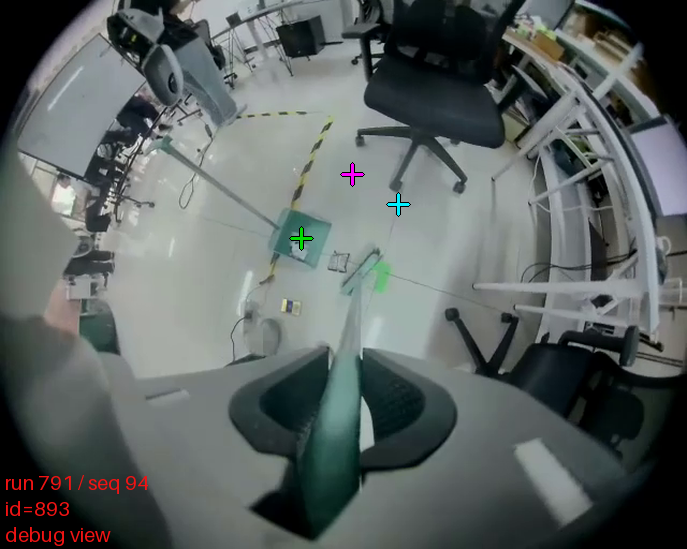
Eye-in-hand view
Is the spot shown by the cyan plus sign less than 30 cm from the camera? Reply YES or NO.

NO

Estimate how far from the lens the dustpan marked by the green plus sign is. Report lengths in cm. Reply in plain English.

79.6 cm from the camera.

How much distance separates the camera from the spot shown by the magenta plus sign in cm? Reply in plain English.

Close to 82.3 cm.

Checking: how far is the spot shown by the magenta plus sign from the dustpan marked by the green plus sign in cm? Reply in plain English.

About 46.0 cm apart.

